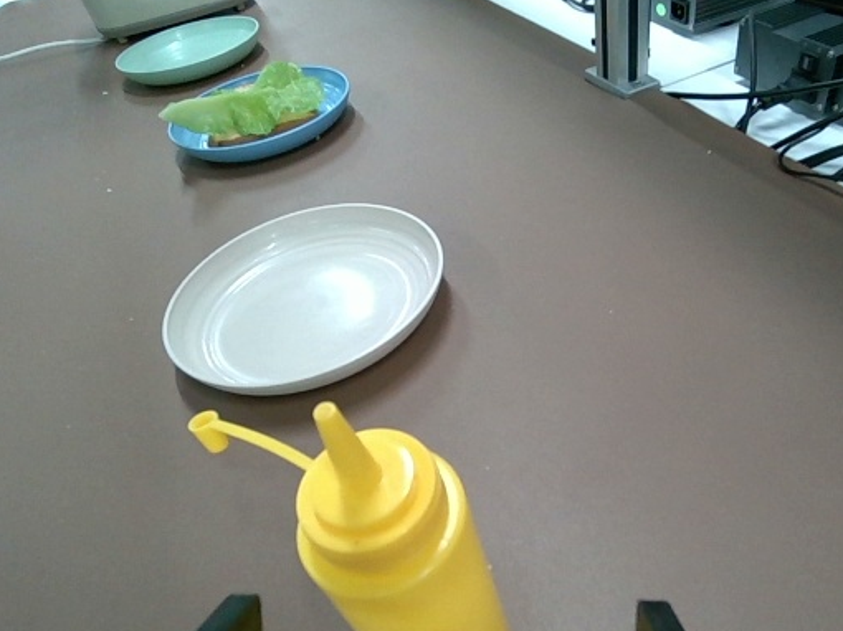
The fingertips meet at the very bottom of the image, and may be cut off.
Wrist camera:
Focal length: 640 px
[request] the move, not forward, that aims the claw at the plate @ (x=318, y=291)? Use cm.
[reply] In the plane at right angles to the fingers, the tool must move to align with the plate @ (x=318, y=291) by 11.8 cm to the left and 9.0 cm up.
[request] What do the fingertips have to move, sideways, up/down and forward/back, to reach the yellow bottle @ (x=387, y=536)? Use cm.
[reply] From the current fingertip position, the yellow bottle @ (x=387, y=536) is reached by moving 1.6 cm to the left, 2.2 cm up and 0.3 cm back.
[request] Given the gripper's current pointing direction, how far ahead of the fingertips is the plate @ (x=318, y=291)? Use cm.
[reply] Looking down the gripper's axis, the fingertips are behind the plate @ (x=318, y=291) by 32.1 cm.
